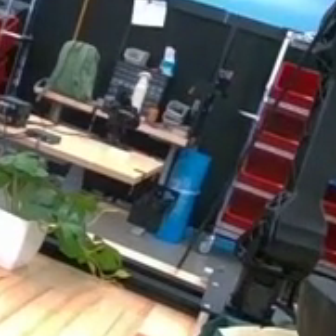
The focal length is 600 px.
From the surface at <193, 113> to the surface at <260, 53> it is 0.64 meters.
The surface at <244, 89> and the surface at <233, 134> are 0.31 meters apart.
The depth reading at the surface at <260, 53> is 4.21 meters.
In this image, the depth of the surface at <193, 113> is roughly 4.04 meters.
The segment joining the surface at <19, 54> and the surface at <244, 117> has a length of 1.63 meters.
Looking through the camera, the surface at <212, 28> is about 4.23 meters away.
